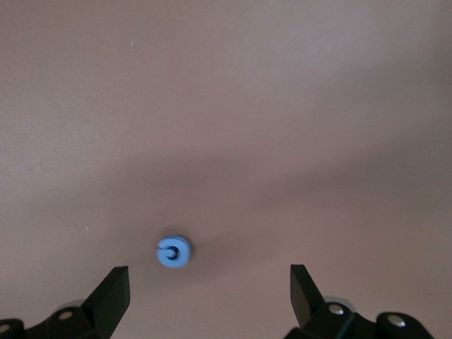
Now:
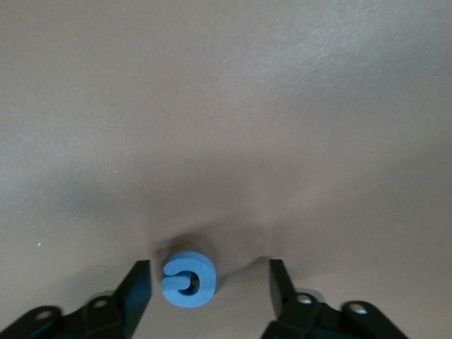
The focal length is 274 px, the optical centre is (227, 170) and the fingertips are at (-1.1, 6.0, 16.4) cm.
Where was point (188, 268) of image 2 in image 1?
[174, 245]
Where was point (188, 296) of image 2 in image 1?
[173, 261]
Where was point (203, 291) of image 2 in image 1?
[182, 258]
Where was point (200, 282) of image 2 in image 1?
[181, 253]
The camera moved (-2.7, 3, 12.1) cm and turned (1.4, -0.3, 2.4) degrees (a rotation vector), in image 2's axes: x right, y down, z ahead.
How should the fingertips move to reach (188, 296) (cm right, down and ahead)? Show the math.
Same point in image 1: (173, 261)
Lens distortion: small
With the camera's turn undone = (173, 261) rotated by (-1.4, 0.3, -2.4) degrees = (178, 271)
Parallax in y = 271 - 296 = -25 px
Pixels from centre = 271 - 170 = 101 px
Depth = (focal length * move down - pixels from centre * move ahead) / parallax = (274 * 3 - 101 * 12.1) / (-25) = (822 - 1222.1) / (-25) = -400.1 / (-25) = 16.0 cm
Right of the camera = (x - centre x) * depth / focal length = (188 - 227) * 16.0 / 274 = -2.3 cm
Down from the camera = (y - centre y) * depth / focal length = (296 - 170) * 16.0 / 274 = 7.4 cm
Offset = (right, down, depth) - fingertips = (-2.3, 7.4, 16.0) - (-1.1, 6.0, 16.4) = (-1.2, 1.4, -0.4) cm
Would closing now pinch that exact spot? maybe
